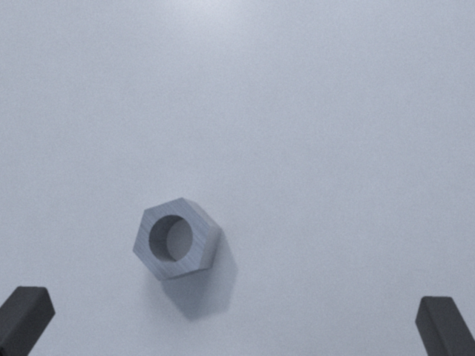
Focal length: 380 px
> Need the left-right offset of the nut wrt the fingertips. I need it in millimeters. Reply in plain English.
For the fingers to line up with the nut, the hand should shift 33 mm left.
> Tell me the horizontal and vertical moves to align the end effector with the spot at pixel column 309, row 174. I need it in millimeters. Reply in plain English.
To center the spot at pixel column 309, row 174 on the tool axis, the gripper moves 22 mm right and 9 mm up.
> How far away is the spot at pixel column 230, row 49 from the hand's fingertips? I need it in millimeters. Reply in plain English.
The spot at pixel column 230, row 49 lies roughly 106 mm from the fingertips.
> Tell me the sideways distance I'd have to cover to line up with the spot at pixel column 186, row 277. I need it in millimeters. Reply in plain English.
Laterally, the spot at pixel column 186, row 277 lies away from the gripper tips by 23 mm left.
